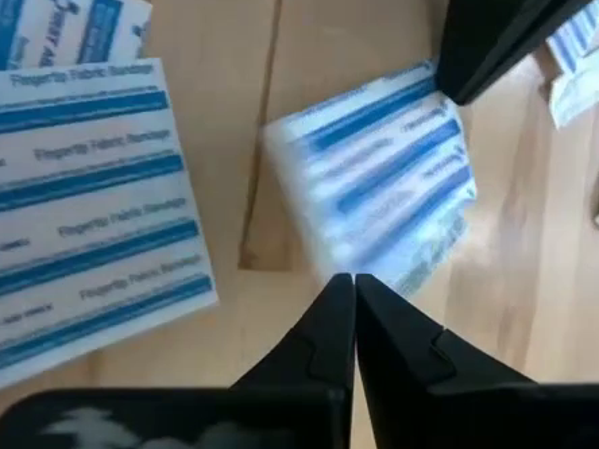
### How far is the wider striped packet sheet at (47, 213) from where the picture was taken?
10.0 centimetres.

### Are the camera and the surface at (259, 178) separated by more than 30 centimetres? (yes/no)
no

### Distance of the surface at (432, 337) from the lens?
7.1 centimetres.

